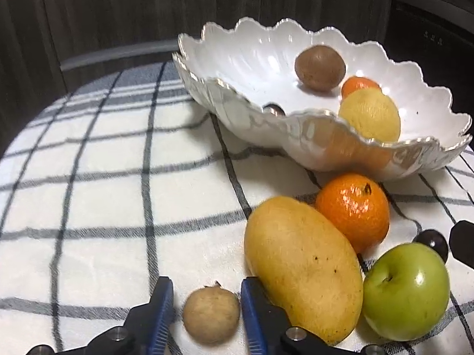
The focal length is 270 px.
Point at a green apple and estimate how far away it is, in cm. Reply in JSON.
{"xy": [407, 291], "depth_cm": 8.5}
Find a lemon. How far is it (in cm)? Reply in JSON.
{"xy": [370, 115], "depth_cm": 15.5}
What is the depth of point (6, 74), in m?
0.588
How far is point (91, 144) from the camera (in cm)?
22.0
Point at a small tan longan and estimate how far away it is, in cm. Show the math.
Pixel: (211, 314)
Endpoints: (184, 327), (239, 304)
Span in the image = sqrt((239 - 184)^2 + (327 - 304)^2) = 60 px
Physical span ≈ 2.5 cm
Distance = focal length * physical span / span in the image = 270 * 2.5 / 60 = 11.2 cm
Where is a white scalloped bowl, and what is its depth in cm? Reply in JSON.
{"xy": [232, 96], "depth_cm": 13.7}
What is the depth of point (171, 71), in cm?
32.6
